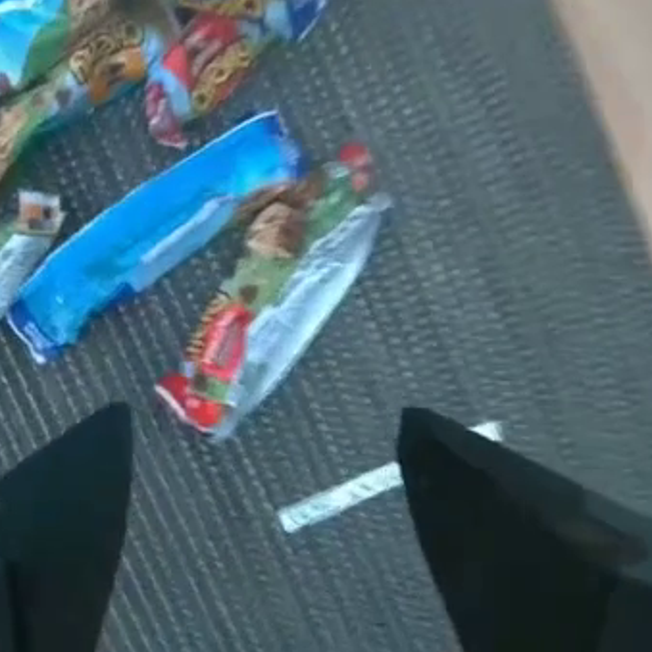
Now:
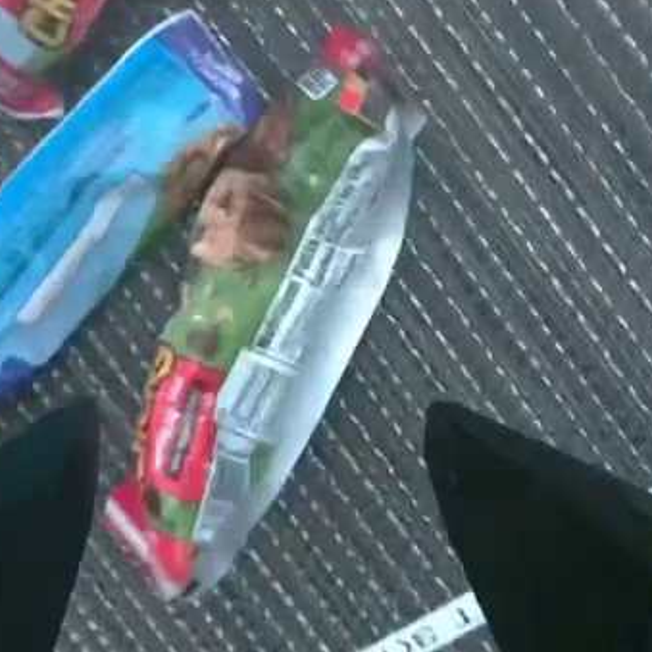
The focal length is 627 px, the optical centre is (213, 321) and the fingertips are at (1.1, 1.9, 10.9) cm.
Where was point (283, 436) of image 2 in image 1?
[276, 361]
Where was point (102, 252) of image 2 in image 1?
[197, 233]
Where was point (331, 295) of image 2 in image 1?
[319, 286]
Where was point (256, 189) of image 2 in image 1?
[291, 217]
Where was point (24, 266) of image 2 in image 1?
[153, 229]
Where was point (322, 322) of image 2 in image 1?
[311, 300]
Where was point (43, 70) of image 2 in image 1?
[186, 121]
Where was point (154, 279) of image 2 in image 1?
[214, 256]
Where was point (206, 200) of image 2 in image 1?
[258, 218]
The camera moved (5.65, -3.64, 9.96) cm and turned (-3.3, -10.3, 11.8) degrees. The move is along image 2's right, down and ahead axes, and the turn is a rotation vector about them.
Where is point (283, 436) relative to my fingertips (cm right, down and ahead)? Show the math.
In image 1: (276, 361)
Lens distortion: small
Corrected for the turn = (276, 361) rotated by (3.3, 10.3, -11.8) degrees = (396, 300)
Disparity in y = 300 − 436 = -136 px
Pixels from centre = 300 − 321 = -21 px
Depth = (focal length × move down − pixels from centre × move ahead) ÷ disparity = (627 × (-3.64) − (-21) × 9.96) ÷ (-136) = (-2282.28 − (-209.16)) ÷ (-136) = -2073.12 ÷ (-136) = 15.2 cm
Right of the camera = (x − centre x) × depth ÷ focal length = (283 − 213) × 15.2 ÷ 627 = 1.7 cm
Down from the camera = (y − centre y) × depth ÷ focal length = (436 − 321) × 15.2 ÷ 627 = 2.8 cm
From the fingertips = (right, down, depth) − fingertips = (1.7, 2.8, 15.2) − (1.1, 1.9, 10.9) = (0.6, 0.9, 4.3) cm
Is that point where the fingertips would close? no
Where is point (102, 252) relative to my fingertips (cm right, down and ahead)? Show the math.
In image 1: (197, 233)
Lens distortion: small
Corrected for the turn = (197, 233) rotated by (3.3, 10.3, -11.8) degrees = (288, 189)
Disparity in x = 288 − 102 = 186 px
Pixels from centre = 288 − 213 = 75 px
Depth = (focal length × move right − pixels from centre × move ahead) ÷ disparity = (627 × 5.65 − 75 × 9.96) ÷ 186 = (3542.55 − 747) ÷ 186 = 2795.55 ÷ 186 = 15.0 cm
Right of the camera = (x − centre x) × depth ÷ focal length = (102 − 213) × 15.0 ÷ 627 = -2.7 cm
Down from the camera = (y − centre y) × depth ÷ focal length = (252 − 321) × 15.0 ÷ 627 = -1.7 cm
From the fingertips = (right, down, depth) − fingertips = (-2.7, -1.7, 15.0) − (1.1, 1.9, 10.9) = (-3.8, -3.6, 4.1) cm
Is that point where the fingertips would close? no
